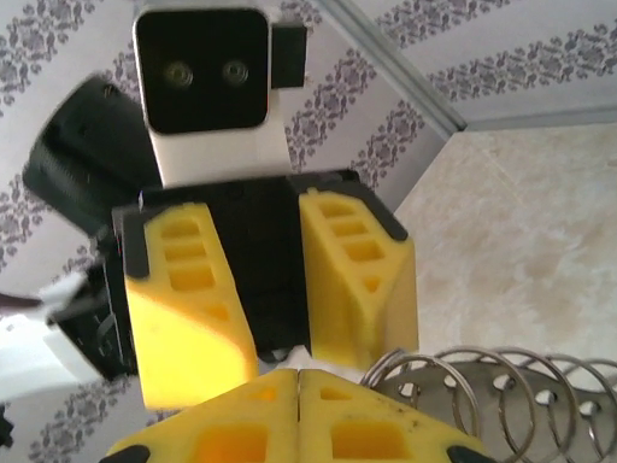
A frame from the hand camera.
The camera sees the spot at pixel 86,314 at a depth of 0.26 m.
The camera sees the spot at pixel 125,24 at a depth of 0.70 m.
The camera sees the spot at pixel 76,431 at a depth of 0.78 m.
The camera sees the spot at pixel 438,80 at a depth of 0.82 m.
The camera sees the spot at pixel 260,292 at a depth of 0.18 m.
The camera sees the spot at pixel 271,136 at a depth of 0.18 m.
